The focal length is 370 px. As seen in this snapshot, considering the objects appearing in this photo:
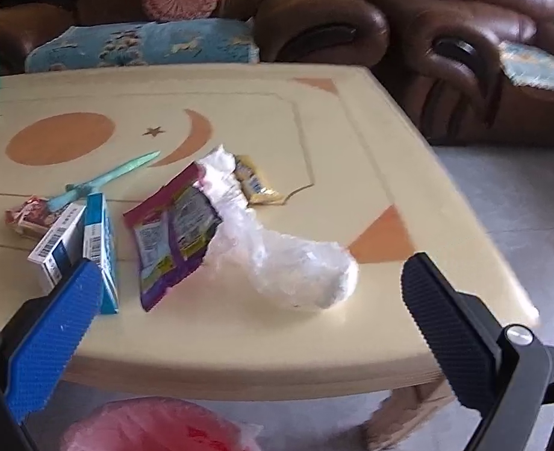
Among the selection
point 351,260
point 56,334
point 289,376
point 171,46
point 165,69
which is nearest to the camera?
point 56,334

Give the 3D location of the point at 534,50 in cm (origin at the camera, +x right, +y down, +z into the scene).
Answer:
(137.8, -82.8, 143.5)

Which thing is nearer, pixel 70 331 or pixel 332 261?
pixel 70 331

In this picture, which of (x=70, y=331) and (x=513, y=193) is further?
(x=513, y=193)

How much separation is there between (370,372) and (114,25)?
1.76 m

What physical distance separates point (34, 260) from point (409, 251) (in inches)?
15.00

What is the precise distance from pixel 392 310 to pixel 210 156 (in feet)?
0.86

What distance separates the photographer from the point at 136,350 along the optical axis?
0.29m

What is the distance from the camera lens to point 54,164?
0.49 m

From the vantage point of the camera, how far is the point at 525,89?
123.7 cm

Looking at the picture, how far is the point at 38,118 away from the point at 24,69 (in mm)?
888

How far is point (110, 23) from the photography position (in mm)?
1471

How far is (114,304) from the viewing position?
316 millimetres

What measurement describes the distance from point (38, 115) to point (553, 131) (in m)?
2.03

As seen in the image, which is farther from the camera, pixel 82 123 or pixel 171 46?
pixel 171 46

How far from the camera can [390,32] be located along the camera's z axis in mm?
1311

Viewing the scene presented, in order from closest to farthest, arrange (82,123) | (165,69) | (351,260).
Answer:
(351,260) → (82,123) → (165,69)

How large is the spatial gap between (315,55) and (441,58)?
19.93 inches

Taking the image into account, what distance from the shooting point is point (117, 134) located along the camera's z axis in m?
0.57

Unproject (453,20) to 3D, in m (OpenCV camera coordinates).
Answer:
(0.698, -0.746, 1.143)

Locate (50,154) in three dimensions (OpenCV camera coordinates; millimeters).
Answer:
(-371, -103, 518)

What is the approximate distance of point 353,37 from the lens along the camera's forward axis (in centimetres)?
116.8

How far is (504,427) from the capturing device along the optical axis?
5.3cm
